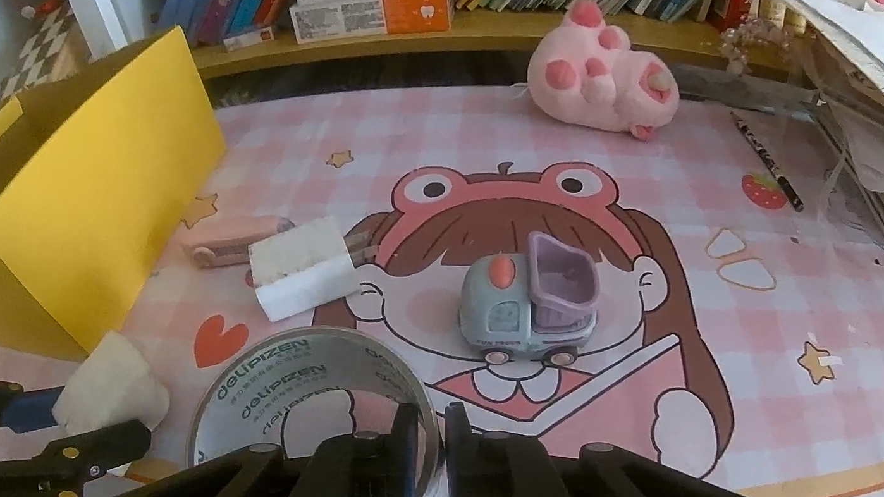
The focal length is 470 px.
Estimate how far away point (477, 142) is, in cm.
31.6
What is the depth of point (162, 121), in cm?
26.9
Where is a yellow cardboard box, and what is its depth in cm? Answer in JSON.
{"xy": [61, 204], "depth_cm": 19.2}
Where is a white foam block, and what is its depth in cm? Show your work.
Position in the image: (303, 267)
Edge pixels: (254, 286), (347, 251)
Apparent size = sqrt((347 - 254)**2 + (286 - 251)**2) = 99 px
True size ~ 4.9 cm
Distance from the camera = focal length * true size / apparent size = 470 * 4.9 / 99 = 23.3 cm
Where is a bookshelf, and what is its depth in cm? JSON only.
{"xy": [686, 42], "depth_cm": 33.3}
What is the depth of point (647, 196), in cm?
26.7
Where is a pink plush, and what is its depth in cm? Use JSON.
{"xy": [584, 76], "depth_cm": 27.2}
